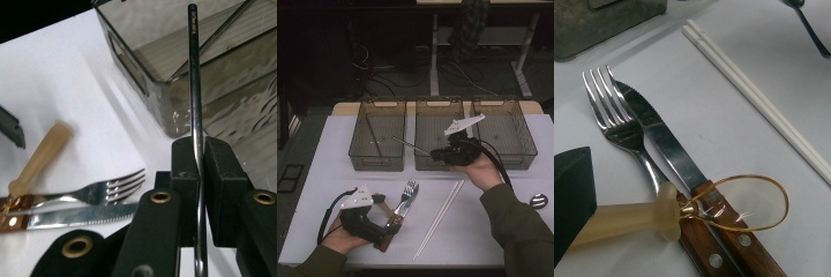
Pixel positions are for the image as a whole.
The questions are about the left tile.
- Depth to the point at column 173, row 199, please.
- 0.067 m or so.
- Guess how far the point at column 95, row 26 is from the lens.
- About 0.382 m from the camera.
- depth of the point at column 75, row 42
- 0.369 m.
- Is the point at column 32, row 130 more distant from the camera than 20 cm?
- yes
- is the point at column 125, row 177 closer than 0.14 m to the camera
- no
